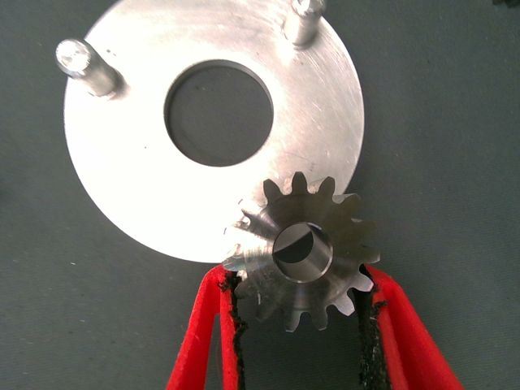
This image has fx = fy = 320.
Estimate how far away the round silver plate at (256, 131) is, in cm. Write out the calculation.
True size ≈ 13.0 cm
Endpoints: (66, 131), (362, 131)
Size in the image = 362 − 66 = 296 px
Distance from the camera = focal length × true size ÷ size in the image = 320 × 13.0 ÷ 296 = 14.1 cm
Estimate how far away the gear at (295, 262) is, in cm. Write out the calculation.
True size ≈ 3.9 cm
Endpoints: (256, 312), (350, 194)
Size in the image = √((350 − 256)² + (312 − 194)²) = 151 px
Distance from the camera = focal length × true size ÷ size in the image = 320 × 3.9 ÷ 151 = 8.3 cm
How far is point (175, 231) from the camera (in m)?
0.139
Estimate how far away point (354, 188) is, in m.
0.153
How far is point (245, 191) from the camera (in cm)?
14.1
